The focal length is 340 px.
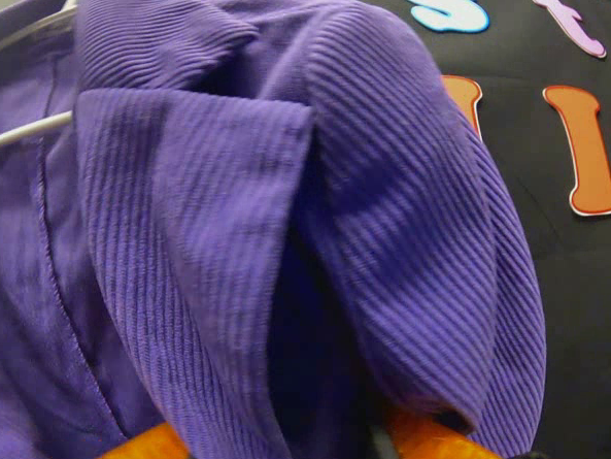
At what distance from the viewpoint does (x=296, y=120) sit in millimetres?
75

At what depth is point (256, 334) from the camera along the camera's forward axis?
7.7cm

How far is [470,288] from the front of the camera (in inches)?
3.60

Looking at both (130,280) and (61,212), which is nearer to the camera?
(130,280)

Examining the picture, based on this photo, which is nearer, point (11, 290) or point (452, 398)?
point (452, 398)

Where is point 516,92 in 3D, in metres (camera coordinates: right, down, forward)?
(0.440, -0.335, 0.527)

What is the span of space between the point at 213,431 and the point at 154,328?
43 millimetres

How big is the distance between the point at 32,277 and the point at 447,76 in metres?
0.698

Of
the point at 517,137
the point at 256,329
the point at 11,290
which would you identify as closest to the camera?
the point at 256,329

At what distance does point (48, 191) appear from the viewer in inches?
4.77

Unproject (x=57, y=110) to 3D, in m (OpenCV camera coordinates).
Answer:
(-0.127, -0.075, 0.126)

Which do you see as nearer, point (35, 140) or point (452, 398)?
point (452, 398)

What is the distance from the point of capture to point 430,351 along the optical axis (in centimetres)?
8.5

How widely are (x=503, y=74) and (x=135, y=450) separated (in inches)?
31.71

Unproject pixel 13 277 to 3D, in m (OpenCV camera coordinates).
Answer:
(-0.148, 0.023, 0.117)

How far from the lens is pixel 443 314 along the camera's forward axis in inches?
3.50

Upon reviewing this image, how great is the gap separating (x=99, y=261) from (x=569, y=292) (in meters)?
0.723

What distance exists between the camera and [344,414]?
0.349 ft

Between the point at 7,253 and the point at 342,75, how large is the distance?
0.176m

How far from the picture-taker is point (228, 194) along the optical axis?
7.8 cm

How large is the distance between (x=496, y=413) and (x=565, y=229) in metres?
0.594

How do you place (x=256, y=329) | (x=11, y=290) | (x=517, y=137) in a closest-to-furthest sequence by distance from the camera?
1. (x=256, y=329)
2. (x=11, y=290)
3. (x=517, y=137)

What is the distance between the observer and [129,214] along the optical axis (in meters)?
0.084
